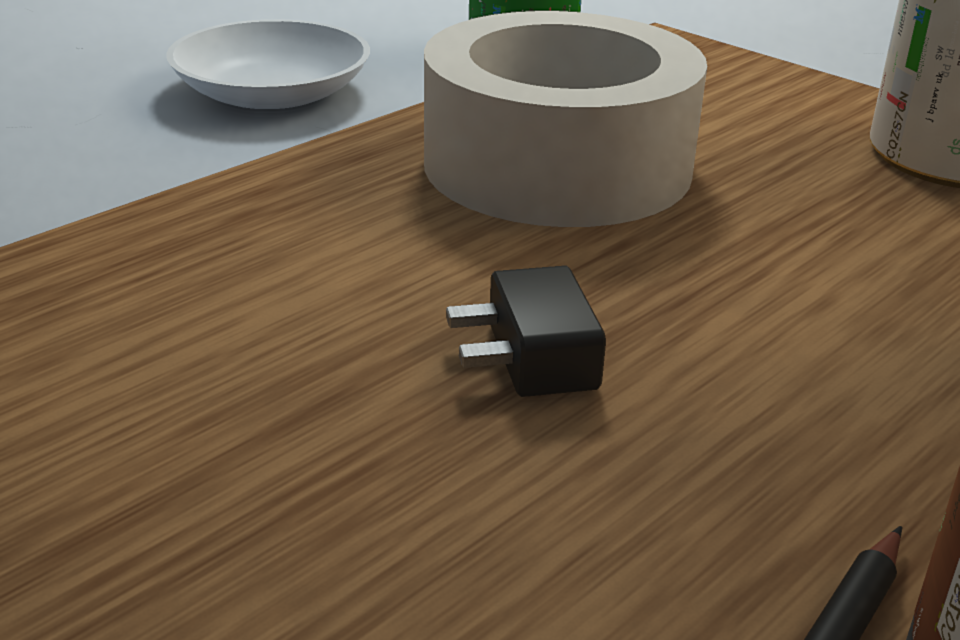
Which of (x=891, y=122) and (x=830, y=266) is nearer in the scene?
(x=830, y=266)

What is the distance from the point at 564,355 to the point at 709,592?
0.086 metres

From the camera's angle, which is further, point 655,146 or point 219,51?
point 219,51

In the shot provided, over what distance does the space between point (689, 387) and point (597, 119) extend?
11.5cm

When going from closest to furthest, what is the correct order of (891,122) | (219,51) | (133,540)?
(133,540) → (891,122) → (219,51)

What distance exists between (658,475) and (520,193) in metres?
0.152

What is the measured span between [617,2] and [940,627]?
54.4cm

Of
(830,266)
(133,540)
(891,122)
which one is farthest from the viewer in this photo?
(891,122)

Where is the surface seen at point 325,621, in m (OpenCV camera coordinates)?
(-0.036, 0.070, 0.269)

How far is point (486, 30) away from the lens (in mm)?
484

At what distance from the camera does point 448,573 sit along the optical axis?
28.3 cm

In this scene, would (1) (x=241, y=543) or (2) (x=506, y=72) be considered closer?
(1) (x=241, y=543)

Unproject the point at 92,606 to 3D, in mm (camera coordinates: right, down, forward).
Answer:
(-90, 67, 271)

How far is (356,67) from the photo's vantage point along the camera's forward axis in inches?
20.69

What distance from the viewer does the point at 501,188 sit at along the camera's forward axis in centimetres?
43.8

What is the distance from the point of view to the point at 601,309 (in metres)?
0.390

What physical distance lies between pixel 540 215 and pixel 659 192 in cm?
4.8

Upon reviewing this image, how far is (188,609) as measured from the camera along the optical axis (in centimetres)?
27.1

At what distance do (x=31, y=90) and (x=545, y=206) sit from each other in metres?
0.267

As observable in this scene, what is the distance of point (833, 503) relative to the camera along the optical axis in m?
0.309

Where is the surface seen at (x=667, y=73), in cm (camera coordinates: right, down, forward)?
(7.2, -9.4, 44.6)

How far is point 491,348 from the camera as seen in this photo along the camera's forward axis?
0.345m

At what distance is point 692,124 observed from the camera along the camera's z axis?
449mm
